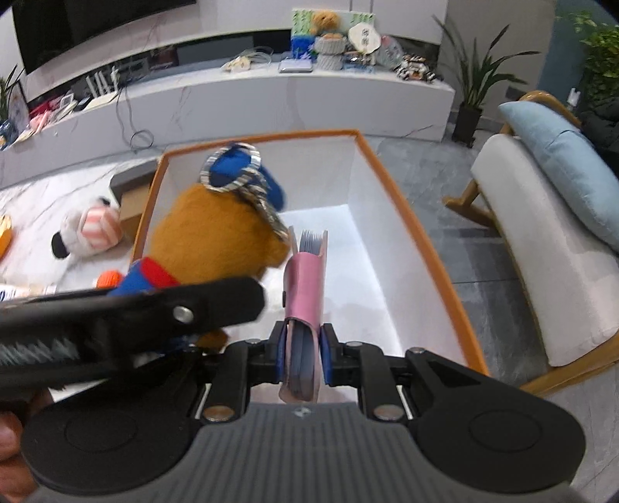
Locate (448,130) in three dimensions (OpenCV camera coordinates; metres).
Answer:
(0.756, -0.659, 1.282)

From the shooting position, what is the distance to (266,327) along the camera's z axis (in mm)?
263

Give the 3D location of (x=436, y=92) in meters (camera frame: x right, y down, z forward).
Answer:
(0.588, -0.729, 1.043)

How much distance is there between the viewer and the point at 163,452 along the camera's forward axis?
0.039m

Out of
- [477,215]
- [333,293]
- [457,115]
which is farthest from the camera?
[457,115]

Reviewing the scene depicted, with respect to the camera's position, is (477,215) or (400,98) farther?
(400,98)

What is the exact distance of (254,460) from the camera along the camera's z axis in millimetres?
40

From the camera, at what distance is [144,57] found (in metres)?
1.046

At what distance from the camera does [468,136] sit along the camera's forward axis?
120.3cm

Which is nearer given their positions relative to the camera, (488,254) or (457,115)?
(488,254)

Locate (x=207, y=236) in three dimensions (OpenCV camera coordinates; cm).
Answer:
(-4.1, -0.8, 11.8)

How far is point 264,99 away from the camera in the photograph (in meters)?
1.117

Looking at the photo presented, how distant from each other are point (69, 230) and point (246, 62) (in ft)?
3.864

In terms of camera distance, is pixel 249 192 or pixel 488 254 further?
pixel 488 254

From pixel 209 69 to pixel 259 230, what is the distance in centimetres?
145.8

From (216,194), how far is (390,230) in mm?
168

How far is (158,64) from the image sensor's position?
3.698ft

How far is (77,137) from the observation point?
1.107 m

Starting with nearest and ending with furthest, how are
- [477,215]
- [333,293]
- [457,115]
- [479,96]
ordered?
[333,293]
[477,215]
[479,96]
[457,115]

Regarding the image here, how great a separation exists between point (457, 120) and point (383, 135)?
1.356 feet

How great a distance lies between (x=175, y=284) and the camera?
0.369ft

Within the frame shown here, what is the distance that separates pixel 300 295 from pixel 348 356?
0.038 m

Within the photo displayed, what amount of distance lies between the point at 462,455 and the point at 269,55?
1.516 metres
